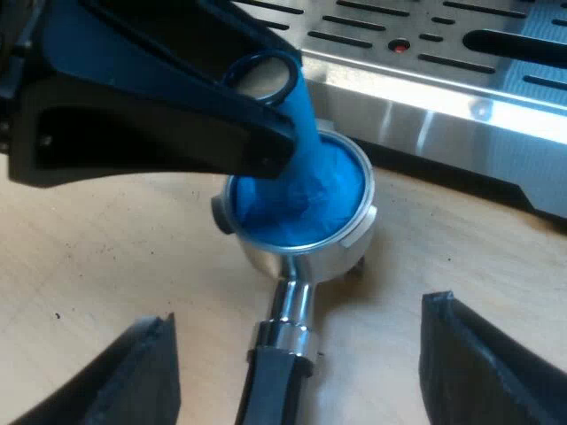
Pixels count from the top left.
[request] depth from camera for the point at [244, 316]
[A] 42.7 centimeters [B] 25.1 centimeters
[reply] B
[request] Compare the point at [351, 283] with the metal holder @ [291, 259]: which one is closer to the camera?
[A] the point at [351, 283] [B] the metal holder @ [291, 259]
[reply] B
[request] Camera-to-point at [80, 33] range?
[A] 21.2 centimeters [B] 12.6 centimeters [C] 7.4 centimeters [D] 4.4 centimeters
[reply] B
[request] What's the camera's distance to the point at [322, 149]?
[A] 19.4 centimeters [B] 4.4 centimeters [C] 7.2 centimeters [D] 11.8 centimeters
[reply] A
